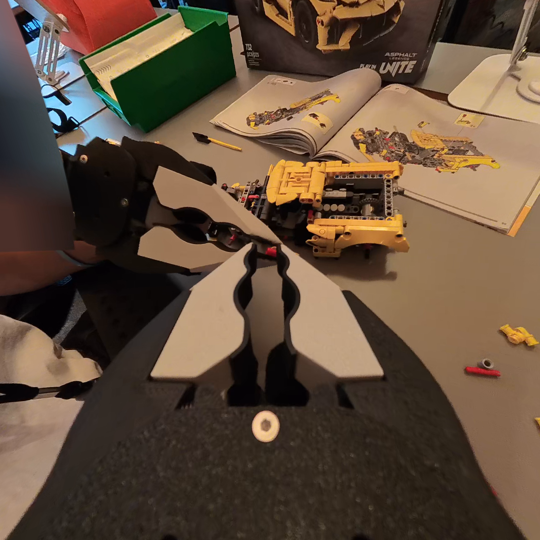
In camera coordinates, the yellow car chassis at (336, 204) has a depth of 25.7 centimetres.
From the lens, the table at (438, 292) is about 23.1 centimetres away.
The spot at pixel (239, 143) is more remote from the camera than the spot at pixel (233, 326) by 34.1 centimetres.
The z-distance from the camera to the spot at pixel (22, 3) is 69.1 centimetres.
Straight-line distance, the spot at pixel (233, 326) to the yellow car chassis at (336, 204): 22.0 centimetres.
